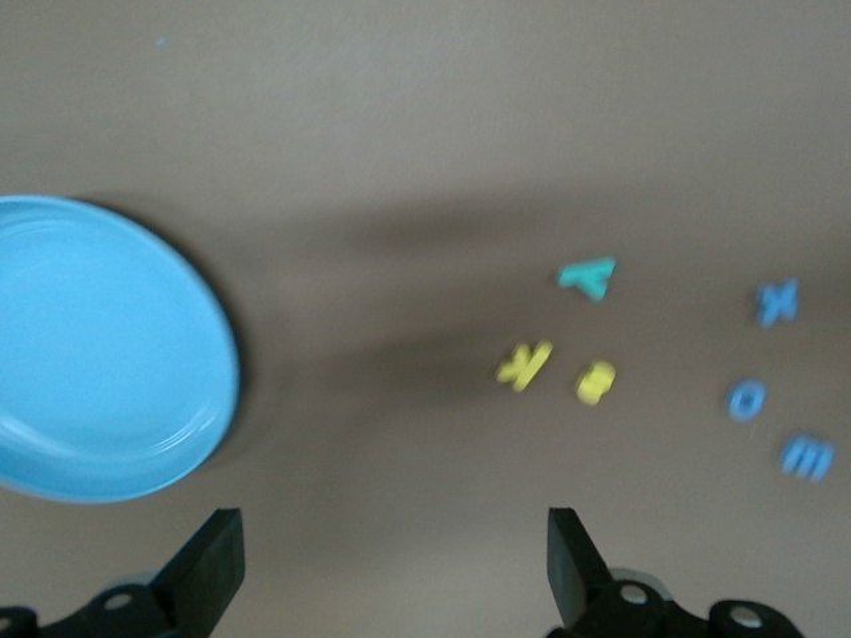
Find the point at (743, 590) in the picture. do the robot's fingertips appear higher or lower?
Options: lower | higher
higher
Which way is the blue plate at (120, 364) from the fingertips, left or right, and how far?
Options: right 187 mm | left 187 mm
left 187 mm
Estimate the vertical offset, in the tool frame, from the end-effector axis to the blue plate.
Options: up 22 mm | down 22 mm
up 22 mm
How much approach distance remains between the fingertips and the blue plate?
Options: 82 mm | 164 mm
164 mm
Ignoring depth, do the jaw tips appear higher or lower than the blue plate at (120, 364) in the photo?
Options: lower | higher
lower
